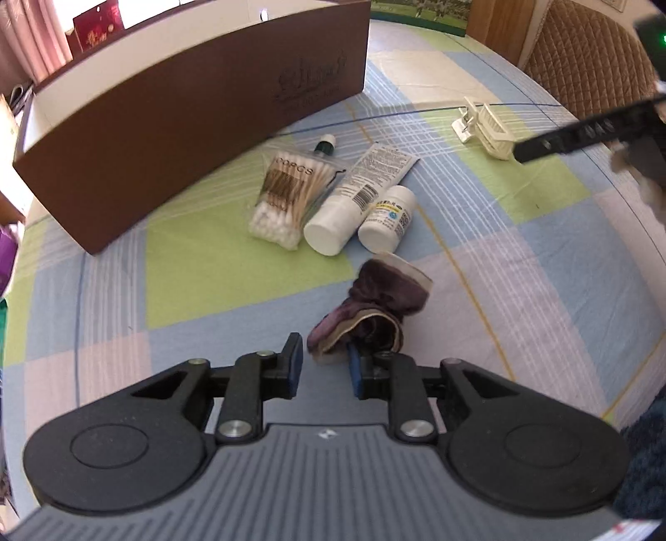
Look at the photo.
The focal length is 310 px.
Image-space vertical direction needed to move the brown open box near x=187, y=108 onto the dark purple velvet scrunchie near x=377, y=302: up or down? Down.
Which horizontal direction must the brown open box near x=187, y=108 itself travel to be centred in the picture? Right.
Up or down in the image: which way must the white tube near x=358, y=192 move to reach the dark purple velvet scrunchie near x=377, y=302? Down.
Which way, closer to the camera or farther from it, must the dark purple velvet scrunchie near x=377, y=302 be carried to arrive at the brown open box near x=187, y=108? Farther.
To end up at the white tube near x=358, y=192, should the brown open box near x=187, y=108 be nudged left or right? Right.
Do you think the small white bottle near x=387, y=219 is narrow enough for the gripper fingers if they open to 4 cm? Yes.
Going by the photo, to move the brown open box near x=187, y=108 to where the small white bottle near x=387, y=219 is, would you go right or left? Right.
